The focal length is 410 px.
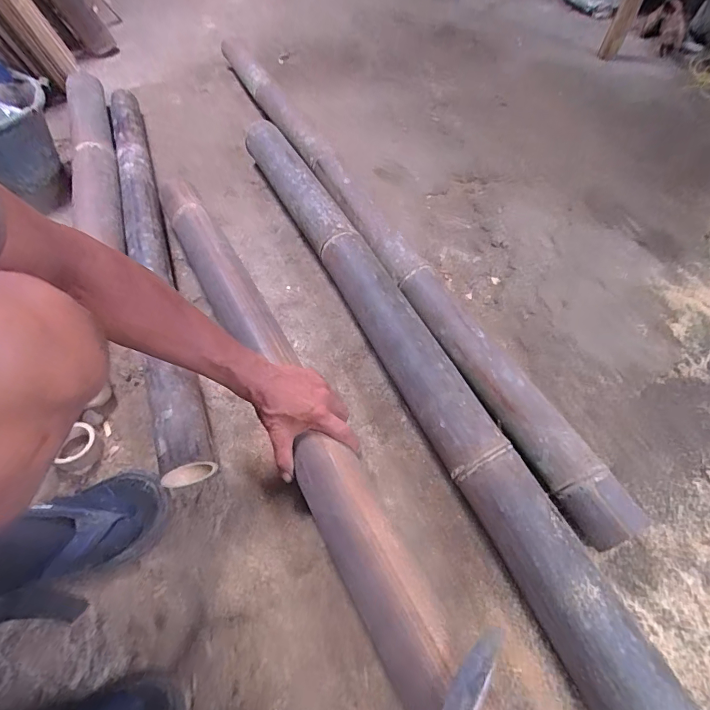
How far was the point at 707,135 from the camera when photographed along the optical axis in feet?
3.10

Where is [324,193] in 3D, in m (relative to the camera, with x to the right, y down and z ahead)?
(-0.061, -0.318, 0.807)

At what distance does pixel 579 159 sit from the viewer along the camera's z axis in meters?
0.88

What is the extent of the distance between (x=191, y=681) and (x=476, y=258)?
2.608 feet

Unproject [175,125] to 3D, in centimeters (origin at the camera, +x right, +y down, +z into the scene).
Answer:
(-50.1, -64.0, 114.0)

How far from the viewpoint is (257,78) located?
1.10 m

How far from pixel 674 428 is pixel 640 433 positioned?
5.2cm

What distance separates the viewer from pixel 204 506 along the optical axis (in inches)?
22.06

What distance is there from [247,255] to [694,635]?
2.891 ft

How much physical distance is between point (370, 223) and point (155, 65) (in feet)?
3.87

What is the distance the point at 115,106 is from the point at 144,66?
0.50m

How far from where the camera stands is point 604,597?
416 mm

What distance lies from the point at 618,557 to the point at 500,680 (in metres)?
0.21

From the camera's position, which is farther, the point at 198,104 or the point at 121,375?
the point at 198,104

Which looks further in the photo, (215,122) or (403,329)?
(215,122)

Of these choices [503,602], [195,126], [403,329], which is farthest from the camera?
[195,126]

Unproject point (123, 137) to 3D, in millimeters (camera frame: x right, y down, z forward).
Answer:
(-535, -504, 947)

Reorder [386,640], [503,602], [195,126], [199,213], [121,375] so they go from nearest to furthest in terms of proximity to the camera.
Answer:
1. [386,640]
2. [503,602]
3. [121,375]
4. [199,213]
5. [195,126]

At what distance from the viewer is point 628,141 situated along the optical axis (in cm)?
94.5

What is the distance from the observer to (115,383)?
66.2 cm

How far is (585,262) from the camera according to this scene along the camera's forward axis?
0.74 meters

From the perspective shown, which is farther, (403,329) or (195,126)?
(195,126)

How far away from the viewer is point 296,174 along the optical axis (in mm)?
825
